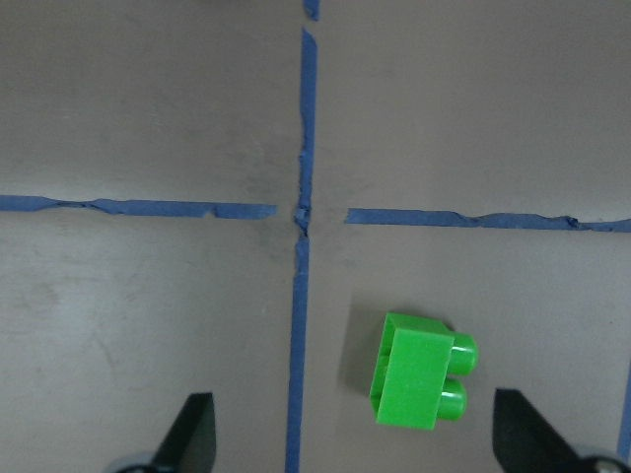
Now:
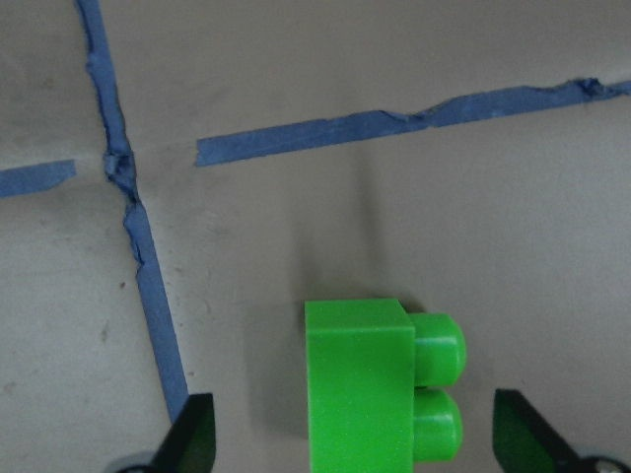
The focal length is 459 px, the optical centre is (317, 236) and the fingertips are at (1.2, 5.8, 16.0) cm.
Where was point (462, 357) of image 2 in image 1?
[476, 361]
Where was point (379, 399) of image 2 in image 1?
[425, 376]
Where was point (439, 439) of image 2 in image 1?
[451, 408]
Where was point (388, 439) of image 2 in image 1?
[426, 400]
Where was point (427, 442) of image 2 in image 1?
[444, 408]
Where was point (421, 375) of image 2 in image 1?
[450, 368]
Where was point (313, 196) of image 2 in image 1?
[406, 252]
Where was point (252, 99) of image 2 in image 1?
[385, 192]
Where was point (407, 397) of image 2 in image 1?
[441, 379]
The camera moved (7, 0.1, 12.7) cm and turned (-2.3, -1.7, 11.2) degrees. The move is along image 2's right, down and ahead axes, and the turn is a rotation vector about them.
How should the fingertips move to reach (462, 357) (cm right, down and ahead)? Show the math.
In image 1: (476, 361)
Lens distortion: small
With the camera's turn undone = (476, 361) rotated by (2.3, 1.7, -11.2) degrees = (510, 308)
Parallax in y = 308 - 357 = -49 px
Pixels from centre = 308 - 236 = 72 px
Depth = (focal length * move down - pixels from centre * move ahead) / parallax = (459 * 0.1 - 72 * 12.7) / (-49) = (45.9 - 914.4) / (-49) = -868.5 / (-49) = 17.7 cm
Right of the camera = (x - centre x) * depth / focal length = (462 - 317) * 17.7 / 459 = 5.6 cm
Down from the camera = (y - centre y) * depth / focal length = (357 - 236) * 17.7 / 459 = 4.7 cm
Offset = (right, down, depth) - fingertips = (5.6, 4.7, 17.7) - (1.2, 5.8, 16.0) = (4.4, -1.1, 1.7) cm
If I closed now, would that point be between the fingertips? no
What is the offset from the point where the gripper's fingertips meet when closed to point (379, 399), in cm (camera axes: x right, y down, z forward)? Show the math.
In image 1: (425, 376)
Lens distortion: small
With the camera's turn undone = (425, 376) rotated by (2.3, 1.7, -11.2) degrees = (462, 332)
Parallax in x = 462 - 379 = 83 px
Pixels from centre = 462 - 317 = 145 px
Depth = (focal length * move right - pixels from centre * move ahead) / parallax = (459 * 7 - 145 * 12.7) / 83 = (3213 - 1841.5) / 83 = 1371.5 / 83 = 16.5 cm
Right of the camera = (x - centre x) * depth / focal length = (379 - 317) * 16.5 / 459 = 2.2 cm
Down from the camera = (y - centre y) * depth / focal length = (399 - 236) * 16.5 / 459 = 5.9 cm
Offset = (right, down, depth) - fingertips = (2.2, 5.9, 16.5) - (1.2, 5.8, 16.0) = (1.0, 0.1, 0.5) cm
If I closed now, would that point be between the fingertips? yes
